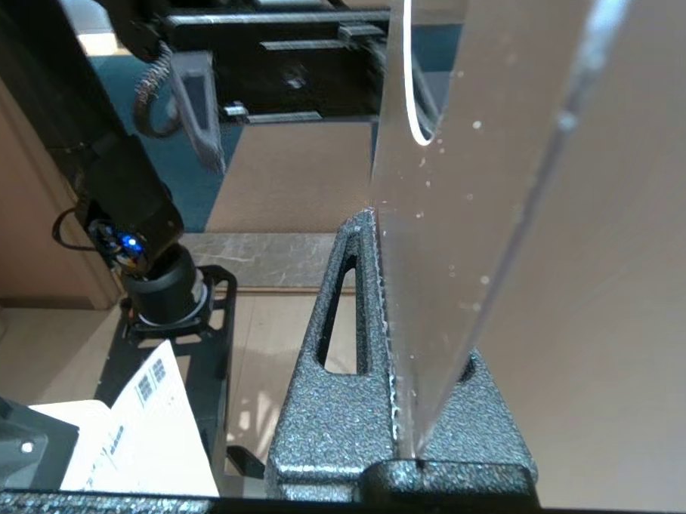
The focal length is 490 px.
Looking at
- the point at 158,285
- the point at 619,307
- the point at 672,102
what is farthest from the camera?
the point at 158,285

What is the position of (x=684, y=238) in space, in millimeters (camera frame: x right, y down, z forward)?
(250, -13, 363)

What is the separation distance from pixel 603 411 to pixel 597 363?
0.046m

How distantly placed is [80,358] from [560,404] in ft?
3.802

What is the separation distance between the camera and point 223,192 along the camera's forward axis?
1.715m

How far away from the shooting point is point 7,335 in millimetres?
1335

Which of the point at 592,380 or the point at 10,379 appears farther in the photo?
the point at 10,379

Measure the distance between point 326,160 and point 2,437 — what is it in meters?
1.659

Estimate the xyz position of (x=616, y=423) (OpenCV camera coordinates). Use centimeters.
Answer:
(25.4, 15.5, 45.9)

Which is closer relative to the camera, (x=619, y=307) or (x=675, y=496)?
(x=675, y=496)

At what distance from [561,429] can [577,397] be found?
2.55 inches

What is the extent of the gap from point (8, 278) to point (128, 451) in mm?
1253

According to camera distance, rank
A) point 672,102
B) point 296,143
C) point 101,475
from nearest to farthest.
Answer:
point 101,475 → point 672,102 → point 296,143

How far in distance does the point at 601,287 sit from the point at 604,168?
0.376 ft

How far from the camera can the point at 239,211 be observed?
5.345 ft

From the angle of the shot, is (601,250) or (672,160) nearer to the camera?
(672,160)

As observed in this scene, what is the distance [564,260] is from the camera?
0.562m

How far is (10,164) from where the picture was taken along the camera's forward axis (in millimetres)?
1058

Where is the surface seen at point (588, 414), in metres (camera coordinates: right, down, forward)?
(0.256, 0.165, 0.516)

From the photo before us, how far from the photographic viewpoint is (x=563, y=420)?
0.574m

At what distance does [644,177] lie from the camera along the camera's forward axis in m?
0.408

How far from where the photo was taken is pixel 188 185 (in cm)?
175.7

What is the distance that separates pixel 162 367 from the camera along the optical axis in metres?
0.334
